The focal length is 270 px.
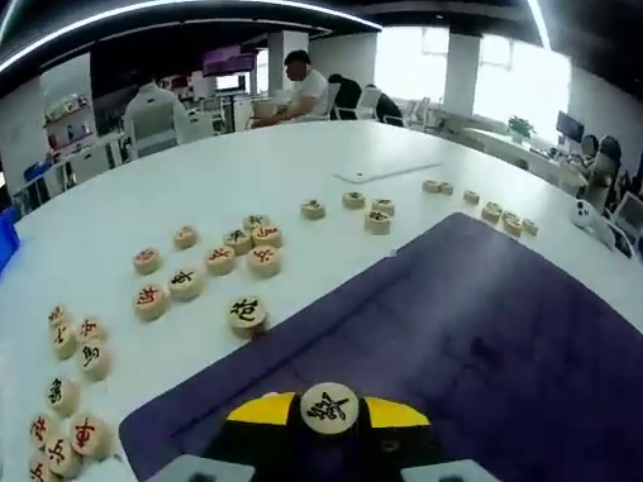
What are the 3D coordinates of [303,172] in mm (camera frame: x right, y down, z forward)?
(-28, -107, 406)

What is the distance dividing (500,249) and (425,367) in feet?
0.620

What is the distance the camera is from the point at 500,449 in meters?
0.082

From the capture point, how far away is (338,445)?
0.312ft

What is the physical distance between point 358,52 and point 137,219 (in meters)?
6.227

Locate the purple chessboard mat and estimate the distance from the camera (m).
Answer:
[491, 332], 0.151 m

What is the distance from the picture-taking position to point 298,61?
197.7cm

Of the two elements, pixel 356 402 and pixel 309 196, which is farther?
pixel 309 196

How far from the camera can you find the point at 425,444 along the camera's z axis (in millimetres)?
58

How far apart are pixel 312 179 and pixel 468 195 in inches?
9.31

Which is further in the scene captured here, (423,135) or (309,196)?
(423,135)

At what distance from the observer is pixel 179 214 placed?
0.289 metres

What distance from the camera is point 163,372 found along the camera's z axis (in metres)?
0.120

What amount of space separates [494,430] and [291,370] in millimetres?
120

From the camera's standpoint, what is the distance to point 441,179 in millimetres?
433

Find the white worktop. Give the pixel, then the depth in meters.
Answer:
(277, 175), 0.395 meters

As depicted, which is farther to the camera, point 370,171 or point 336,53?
point 336,53

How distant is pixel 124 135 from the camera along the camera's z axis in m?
1.894

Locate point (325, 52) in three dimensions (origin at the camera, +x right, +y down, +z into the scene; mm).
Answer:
(109, -4642, 5330)
